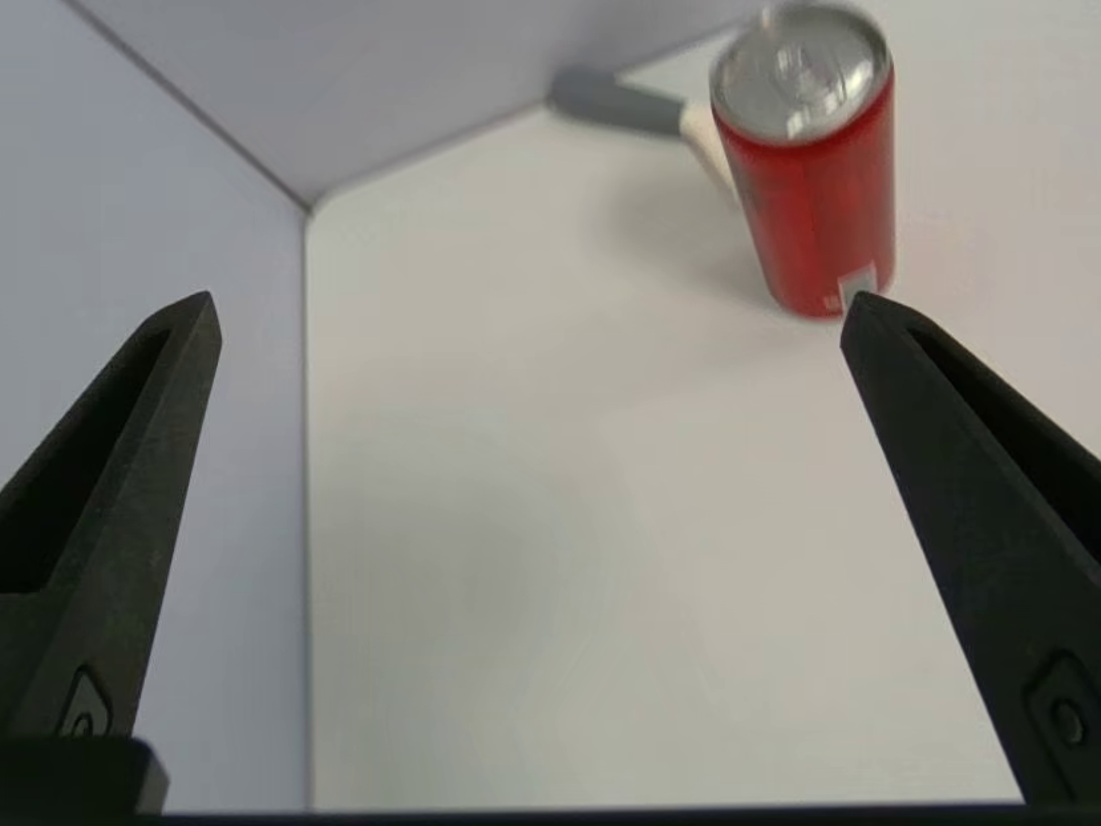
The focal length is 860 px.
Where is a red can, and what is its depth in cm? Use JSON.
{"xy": [804, 73], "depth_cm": 28.4}
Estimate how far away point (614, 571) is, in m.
0.40
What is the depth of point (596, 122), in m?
0.51
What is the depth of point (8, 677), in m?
0.07
